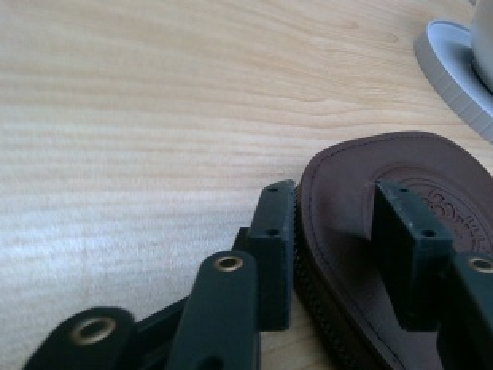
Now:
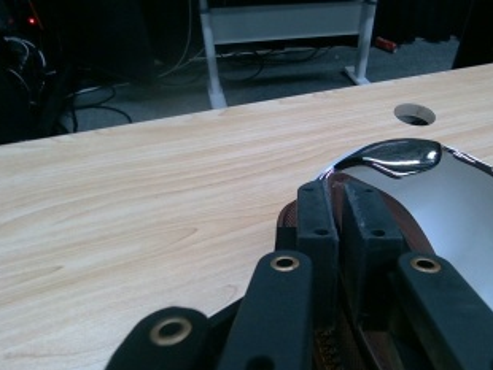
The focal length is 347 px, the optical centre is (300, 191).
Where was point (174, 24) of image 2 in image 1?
out of view
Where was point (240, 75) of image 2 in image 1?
out of view
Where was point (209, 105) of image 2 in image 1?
out of view
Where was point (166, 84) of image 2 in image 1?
out of view
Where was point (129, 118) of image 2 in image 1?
out of view
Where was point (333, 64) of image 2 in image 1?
out of view
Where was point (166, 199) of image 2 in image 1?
out of view
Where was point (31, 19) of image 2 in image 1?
out of view
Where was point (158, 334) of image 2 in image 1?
on the gripper
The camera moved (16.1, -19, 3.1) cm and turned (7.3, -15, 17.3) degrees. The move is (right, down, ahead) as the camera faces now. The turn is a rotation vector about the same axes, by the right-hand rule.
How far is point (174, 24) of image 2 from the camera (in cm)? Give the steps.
Same point in image 1: out of view, so can't triangulate
Depth ≈ 164.7 cm
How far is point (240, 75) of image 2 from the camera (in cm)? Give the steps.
Same point in image 1: out of view, so can't triangulate
Depth ≈ 186.2 cm
